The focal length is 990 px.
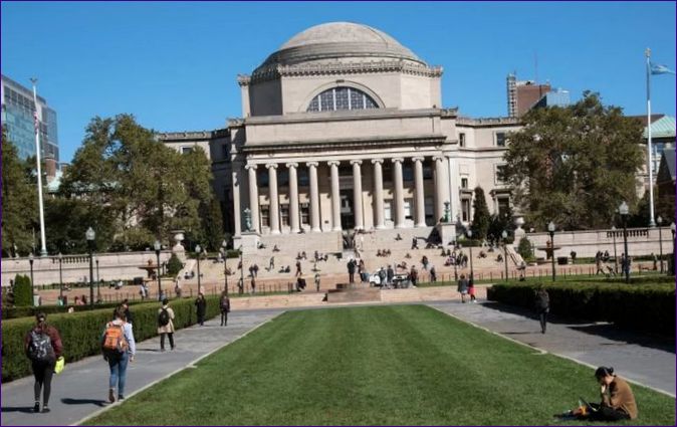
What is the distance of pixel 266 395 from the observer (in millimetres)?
18172

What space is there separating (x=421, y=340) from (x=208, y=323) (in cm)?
1953

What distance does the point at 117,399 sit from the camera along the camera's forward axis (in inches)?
725

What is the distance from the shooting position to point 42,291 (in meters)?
77.6

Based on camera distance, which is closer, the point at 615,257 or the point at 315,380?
the point at 315,380

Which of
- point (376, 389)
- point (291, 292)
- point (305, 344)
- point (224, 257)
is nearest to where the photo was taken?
point (376, 389)

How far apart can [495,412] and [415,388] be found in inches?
126

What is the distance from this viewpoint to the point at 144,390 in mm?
19719

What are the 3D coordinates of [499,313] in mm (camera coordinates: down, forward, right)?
(4382, 43344, 7033)

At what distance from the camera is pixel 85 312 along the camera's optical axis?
30.3 meters

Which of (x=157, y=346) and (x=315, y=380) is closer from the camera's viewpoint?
(x=315, y=380)

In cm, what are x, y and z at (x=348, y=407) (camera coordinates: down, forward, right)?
(319, 1638, 16)

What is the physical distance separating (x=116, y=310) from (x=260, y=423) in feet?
19.5

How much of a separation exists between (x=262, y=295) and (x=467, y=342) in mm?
36390

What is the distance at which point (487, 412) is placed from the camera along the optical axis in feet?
50.7

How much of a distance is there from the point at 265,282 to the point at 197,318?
30.7m

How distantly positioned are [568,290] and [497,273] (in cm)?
3800

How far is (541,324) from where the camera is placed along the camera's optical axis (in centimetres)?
3216

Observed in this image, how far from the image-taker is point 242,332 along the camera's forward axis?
3825 cm

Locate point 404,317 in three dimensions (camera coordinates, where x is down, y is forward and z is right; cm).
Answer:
(433, 4119, 273)

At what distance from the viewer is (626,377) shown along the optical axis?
1914 cm

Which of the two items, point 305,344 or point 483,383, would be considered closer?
point 483,383

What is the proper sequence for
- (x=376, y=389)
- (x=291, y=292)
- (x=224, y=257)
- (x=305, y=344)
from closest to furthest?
(x=376, y=389) < (x=305, y=344) < (x=291, y=292) < (x=224, y=257)
